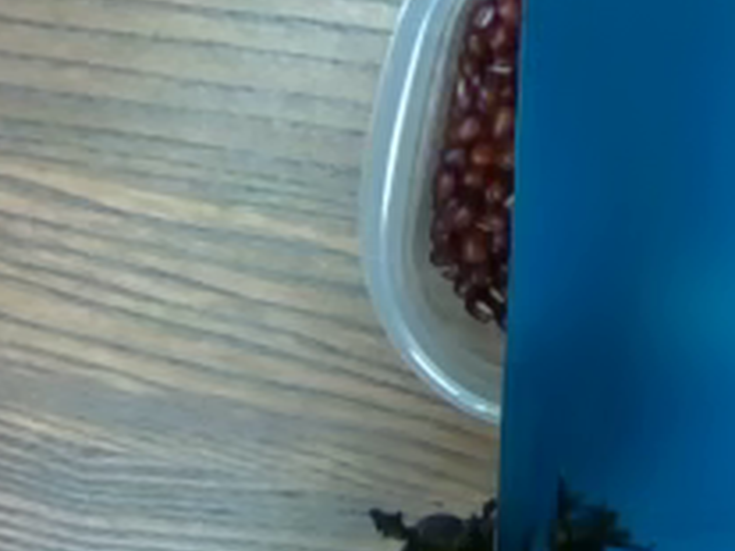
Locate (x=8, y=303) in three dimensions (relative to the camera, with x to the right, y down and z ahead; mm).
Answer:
(-94, 7, 325)

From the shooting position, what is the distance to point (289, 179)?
31.0cm

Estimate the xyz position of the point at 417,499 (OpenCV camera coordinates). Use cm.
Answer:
(1.5, 6.1, 32.6)

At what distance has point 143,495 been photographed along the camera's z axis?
333 mm

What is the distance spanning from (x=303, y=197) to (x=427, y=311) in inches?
3.15

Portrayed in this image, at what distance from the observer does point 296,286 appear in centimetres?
31.6

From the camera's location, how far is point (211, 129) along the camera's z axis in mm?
309

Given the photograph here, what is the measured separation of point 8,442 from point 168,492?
45 millimetres

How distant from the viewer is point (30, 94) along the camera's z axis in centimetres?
31.2

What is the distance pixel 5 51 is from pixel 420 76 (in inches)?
5.22

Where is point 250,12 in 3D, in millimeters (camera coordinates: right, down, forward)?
(-30, -69, 302)

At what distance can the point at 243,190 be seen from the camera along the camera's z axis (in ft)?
1.02

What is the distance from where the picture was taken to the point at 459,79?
25.4 centimetres

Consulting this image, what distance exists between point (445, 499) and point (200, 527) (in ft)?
0.22

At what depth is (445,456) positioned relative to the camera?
1.062 feet

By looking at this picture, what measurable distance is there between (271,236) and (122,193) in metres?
0.04

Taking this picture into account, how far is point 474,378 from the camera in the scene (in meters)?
0.24

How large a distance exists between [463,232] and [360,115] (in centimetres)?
5.9
